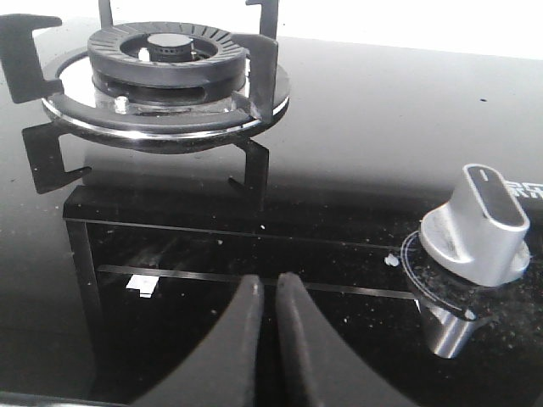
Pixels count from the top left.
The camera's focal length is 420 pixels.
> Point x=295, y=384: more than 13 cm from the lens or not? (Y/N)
N.
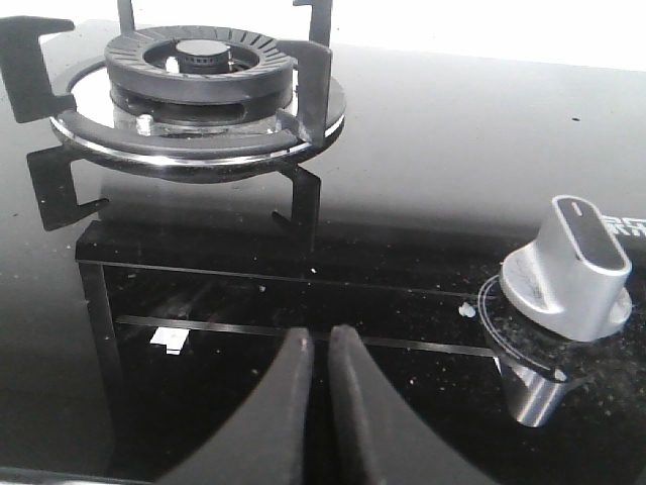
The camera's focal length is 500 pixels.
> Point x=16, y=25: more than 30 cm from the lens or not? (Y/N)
N.
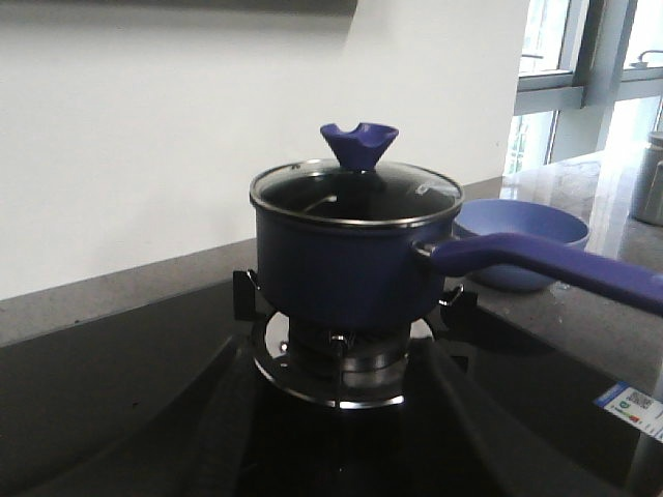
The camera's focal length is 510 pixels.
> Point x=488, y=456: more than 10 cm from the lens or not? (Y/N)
N.
